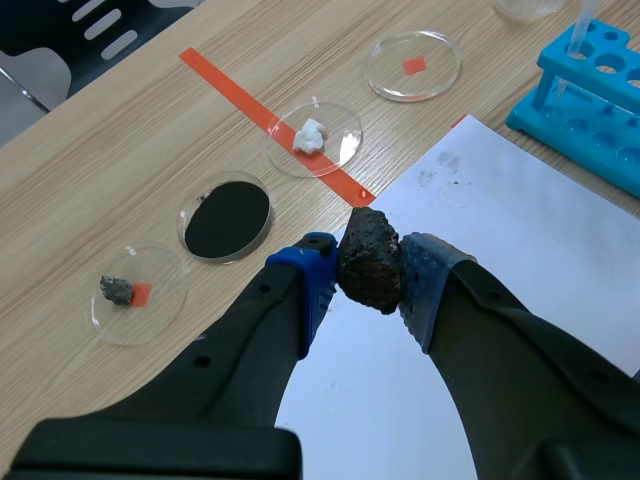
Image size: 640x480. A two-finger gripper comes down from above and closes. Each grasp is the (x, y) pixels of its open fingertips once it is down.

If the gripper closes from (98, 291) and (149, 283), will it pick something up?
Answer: Yes

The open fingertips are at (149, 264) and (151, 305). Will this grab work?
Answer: No

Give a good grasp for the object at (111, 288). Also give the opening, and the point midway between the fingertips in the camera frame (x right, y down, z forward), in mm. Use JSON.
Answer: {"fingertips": [[109, 315], [136, 272]], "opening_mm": 41, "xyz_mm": [-171, 40, 333]}

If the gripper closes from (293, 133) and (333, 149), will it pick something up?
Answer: Yes

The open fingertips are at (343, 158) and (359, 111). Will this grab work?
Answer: No

